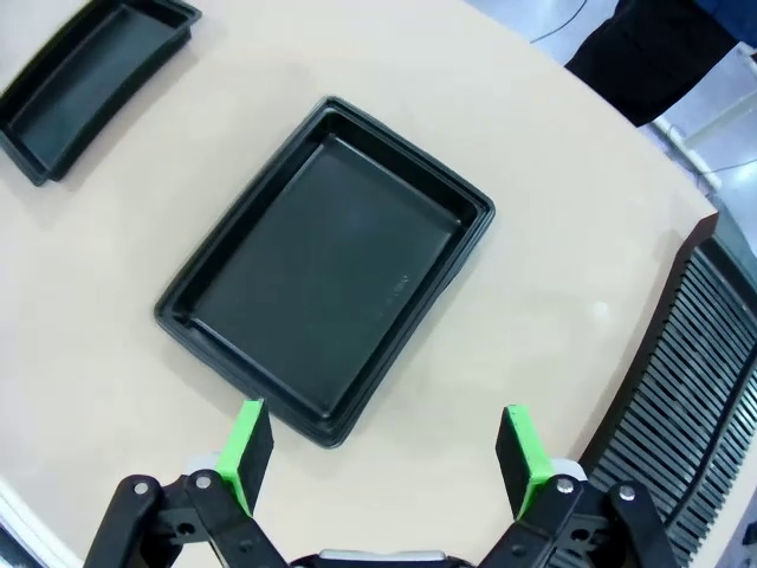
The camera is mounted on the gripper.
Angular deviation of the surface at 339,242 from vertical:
89°
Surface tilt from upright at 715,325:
89°
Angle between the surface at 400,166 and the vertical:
13°
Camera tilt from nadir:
12°
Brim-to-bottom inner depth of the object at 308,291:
2.8 cm
